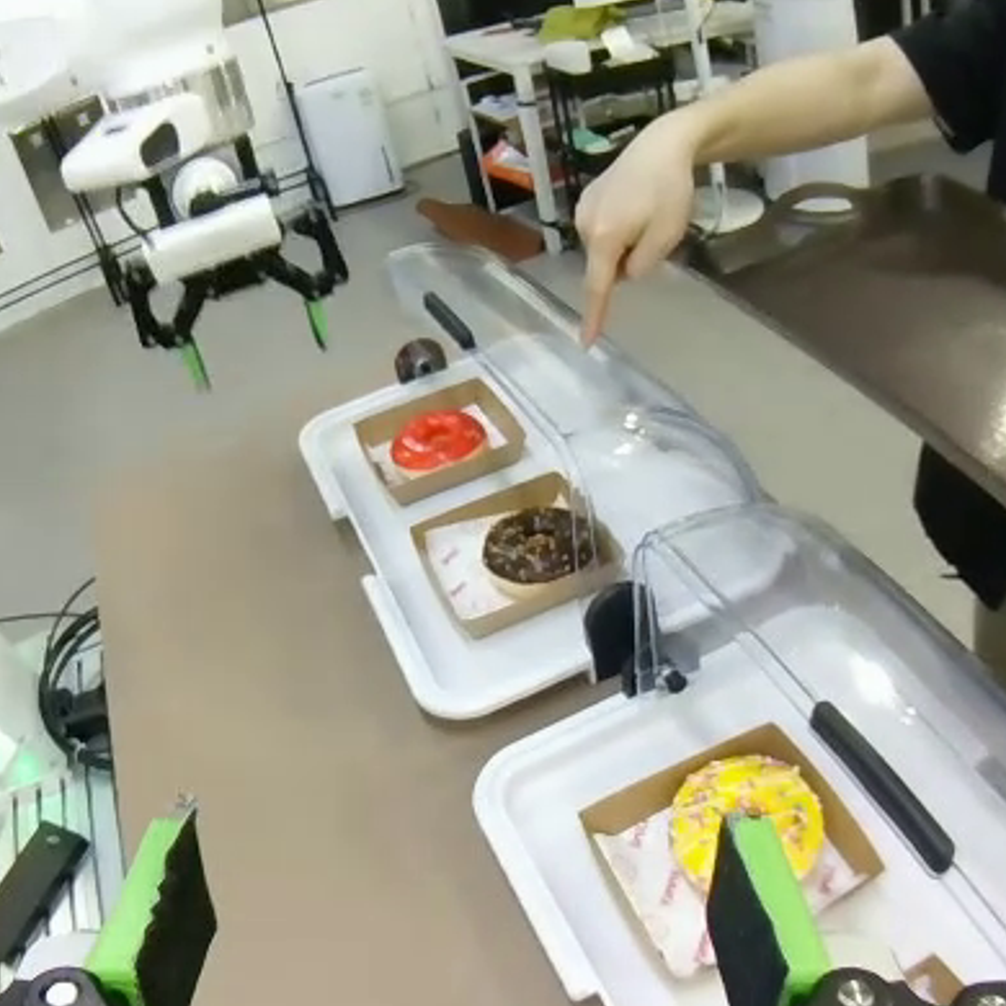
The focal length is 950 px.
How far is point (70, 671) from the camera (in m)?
1.005
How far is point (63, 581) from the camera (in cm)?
226.4
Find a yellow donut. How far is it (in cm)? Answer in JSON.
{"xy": [767, 788], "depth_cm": 53.1}
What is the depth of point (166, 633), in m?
0.829
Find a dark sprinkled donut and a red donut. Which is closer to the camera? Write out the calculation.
Dark sprinkled donut: pixel (540, 542), depth ≈ 76.1 cm
Red donut: pixel (437, 439), depth ≈ 87.8 cm
Comparison: 76.1 < 87.8
Answer: dark sprinkled donut
